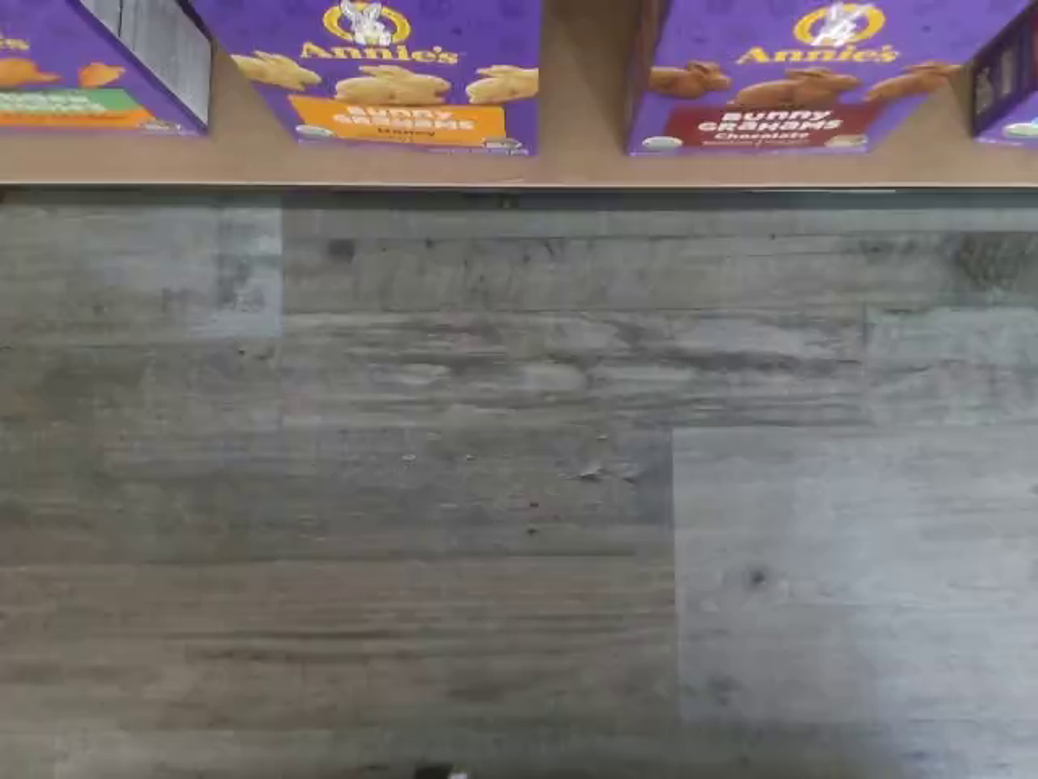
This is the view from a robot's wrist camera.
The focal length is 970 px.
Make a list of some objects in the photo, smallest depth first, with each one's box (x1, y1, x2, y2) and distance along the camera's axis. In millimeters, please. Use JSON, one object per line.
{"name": "purple cracker box", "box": [193, 0, 543, 156], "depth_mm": 439}
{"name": "purple cracker box", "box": [629, 0, 1028, 154], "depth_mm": 440}
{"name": "purple cracker box", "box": [0, 0, 211, 135], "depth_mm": 450}

